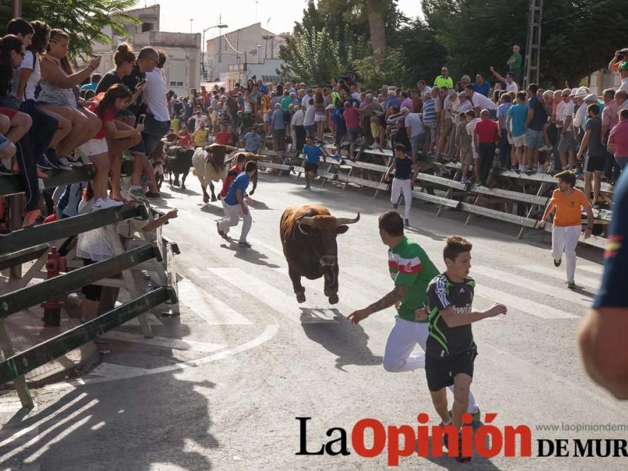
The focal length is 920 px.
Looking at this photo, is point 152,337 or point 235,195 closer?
point 152,337

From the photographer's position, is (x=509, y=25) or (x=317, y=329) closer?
(x=317, y=329)

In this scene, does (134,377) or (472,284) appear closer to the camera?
(472,284)

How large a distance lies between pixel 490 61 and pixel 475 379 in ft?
85.1

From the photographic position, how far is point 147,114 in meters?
11.7

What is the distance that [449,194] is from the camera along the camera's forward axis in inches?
941

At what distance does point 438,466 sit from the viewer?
686 cm

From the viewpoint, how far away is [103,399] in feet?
27.9

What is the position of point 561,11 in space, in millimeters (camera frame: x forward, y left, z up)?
(31348, -8478, 7679)

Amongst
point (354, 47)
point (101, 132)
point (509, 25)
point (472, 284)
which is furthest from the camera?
point (354, 47)

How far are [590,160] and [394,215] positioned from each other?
10865 mm

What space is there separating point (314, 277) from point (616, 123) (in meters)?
7.69

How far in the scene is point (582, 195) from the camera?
14.6 metres

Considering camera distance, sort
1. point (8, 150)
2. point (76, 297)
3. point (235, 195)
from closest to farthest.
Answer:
point (8, 150), point (76, 297), point (235, 195)

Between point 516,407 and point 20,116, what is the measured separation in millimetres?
5379

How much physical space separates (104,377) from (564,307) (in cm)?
669

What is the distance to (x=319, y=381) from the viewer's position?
359 inches

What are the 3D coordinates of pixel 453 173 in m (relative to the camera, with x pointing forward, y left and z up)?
(24.70, -3.76, 1.68)

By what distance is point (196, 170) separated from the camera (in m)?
24.8

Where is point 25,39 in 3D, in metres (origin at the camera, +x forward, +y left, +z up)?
(8.90, 2.80, 1.90)

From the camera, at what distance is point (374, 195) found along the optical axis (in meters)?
28.4

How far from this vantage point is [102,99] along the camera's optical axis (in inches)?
410

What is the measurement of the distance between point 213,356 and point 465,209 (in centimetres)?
1377
